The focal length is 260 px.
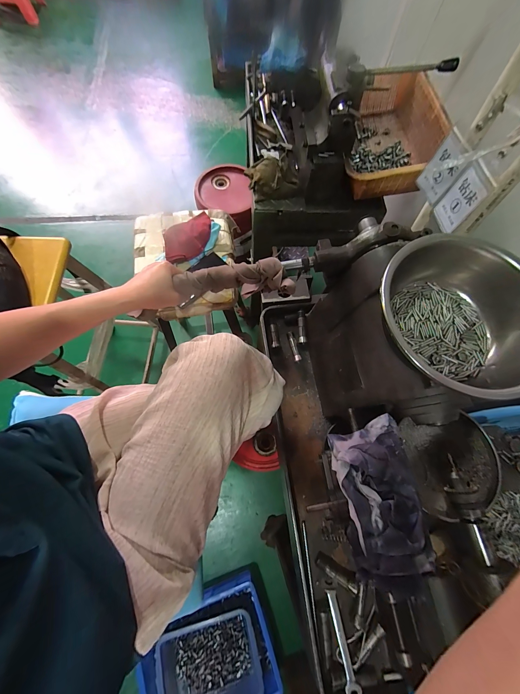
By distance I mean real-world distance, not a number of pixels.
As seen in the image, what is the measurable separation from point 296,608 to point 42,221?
7.656 ft

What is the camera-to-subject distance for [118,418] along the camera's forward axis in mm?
376

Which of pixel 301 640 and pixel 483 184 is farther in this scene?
pixel 301 640

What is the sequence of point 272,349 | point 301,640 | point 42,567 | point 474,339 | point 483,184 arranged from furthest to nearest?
point 301,640 → point 272,349 → point 483,184 → point 474,339 → point 42,567

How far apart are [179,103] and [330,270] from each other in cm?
236.0

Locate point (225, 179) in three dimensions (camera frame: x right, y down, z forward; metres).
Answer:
(-0.155, -0.762, 1.195)

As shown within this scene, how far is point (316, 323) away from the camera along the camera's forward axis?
1.792 ft

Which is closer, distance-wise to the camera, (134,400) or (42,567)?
(42,567)

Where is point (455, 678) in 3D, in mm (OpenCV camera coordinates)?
(121, 204, 162)

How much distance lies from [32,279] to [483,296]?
850mm

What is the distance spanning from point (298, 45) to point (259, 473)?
130.7 centimetres

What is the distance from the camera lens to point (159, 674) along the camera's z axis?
857mm

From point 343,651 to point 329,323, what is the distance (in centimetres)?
54.1

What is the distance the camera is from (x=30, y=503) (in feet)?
0.77

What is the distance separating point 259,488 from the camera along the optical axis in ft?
3.58

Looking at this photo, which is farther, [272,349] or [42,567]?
[272,349]

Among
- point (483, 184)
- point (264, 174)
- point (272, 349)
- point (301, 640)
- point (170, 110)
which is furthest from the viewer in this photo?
point (170, 110)

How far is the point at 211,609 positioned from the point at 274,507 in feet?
1.21

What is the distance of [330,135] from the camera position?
0.56 metres

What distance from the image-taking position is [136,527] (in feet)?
1.00

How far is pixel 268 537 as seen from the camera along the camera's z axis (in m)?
1.02

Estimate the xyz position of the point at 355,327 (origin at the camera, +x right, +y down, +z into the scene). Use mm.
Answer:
(150, -31, 414)

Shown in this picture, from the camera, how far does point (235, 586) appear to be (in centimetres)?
91.5
